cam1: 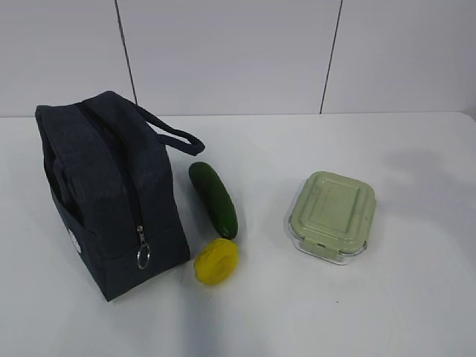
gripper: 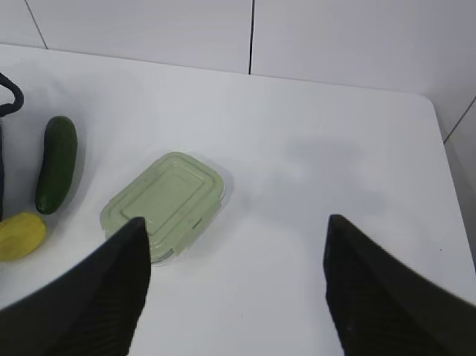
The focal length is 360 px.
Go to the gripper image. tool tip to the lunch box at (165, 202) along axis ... 11 inches.
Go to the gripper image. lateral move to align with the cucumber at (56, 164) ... Left: 9 inches.
